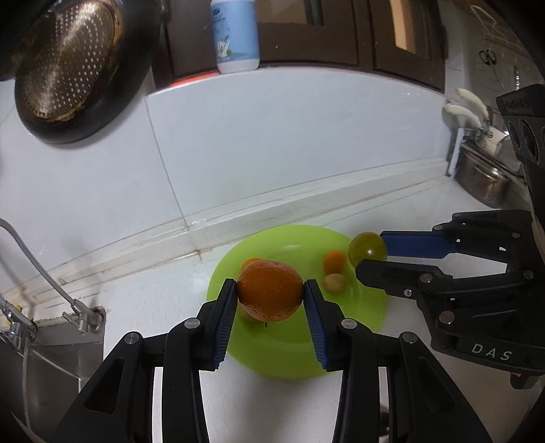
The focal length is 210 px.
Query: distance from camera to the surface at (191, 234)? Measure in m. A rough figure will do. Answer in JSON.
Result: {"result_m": 0.30}
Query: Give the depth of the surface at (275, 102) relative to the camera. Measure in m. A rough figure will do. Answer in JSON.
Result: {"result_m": 0.24}
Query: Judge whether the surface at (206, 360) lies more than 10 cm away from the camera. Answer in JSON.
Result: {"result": false}
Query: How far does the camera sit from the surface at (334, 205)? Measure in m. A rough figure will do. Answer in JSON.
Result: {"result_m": 0.37}
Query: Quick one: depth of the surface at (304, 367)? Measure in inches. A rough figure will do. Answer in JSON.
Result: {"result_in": 7}
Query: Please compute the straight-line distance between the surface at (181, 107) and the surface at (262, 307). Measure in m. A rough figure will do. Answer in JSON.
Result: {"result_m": 0.23}
